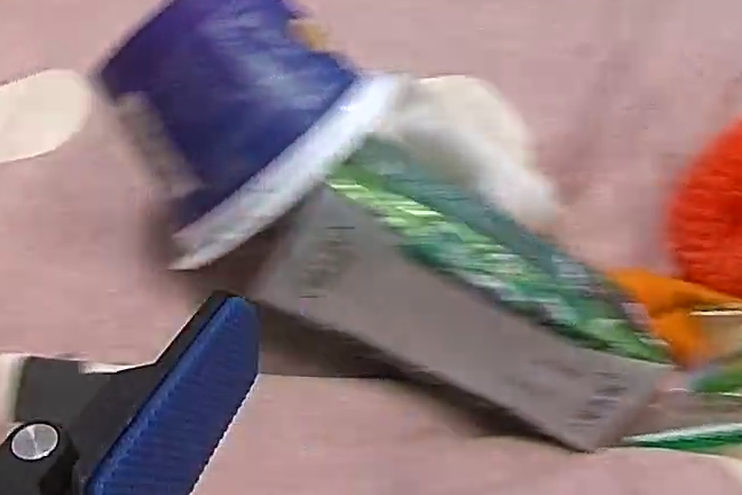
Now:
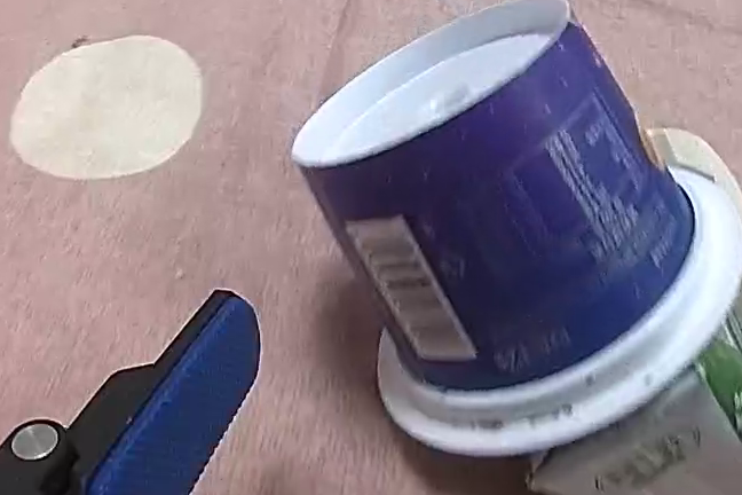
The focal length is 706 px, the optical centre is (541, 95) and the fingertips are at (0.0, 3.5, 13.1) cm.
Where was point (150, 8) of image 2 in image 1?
[57, 52]
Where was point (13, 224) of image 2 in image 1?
out of view
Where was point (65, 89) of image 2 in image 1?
out of view
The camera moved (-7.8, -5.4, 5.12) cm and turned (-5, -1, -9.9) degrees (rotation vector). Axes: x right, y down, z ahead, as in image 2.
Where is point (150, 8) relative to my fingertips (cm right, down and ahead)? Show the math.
Match in image 1: (57, 52)
Lens distortion: too large to triangulate
Depth ≈ 23.6 cm
Right of the camera ≈ -14.8 cm
Down from the camera ≈ -3.3 cm
From the fingertips = (right, down, depth) - fingertips = (-14.8, -3.3, 23.6) - (0.0, 3.5, 13.1) = (-14.8, -6.8, 10.5) cm
Would closing now pinch that exact spot? no
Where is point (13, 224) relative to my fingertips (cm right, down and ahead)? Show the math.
Match in image 1: out of view, so can't triangulate
Depth ≈ 15.9 cm
Right of the camera ≈ -15.3 cm
Down from the camera ≈ 3.7 cm
From the fingertips = (right, down, depth) - fingertips = (-15.3, 3.7, 15.9) - (0.0, 3.5, 13.1) = (-15.3, 0.2, 2.8) cm
Would closing now pinch that exact spot? no
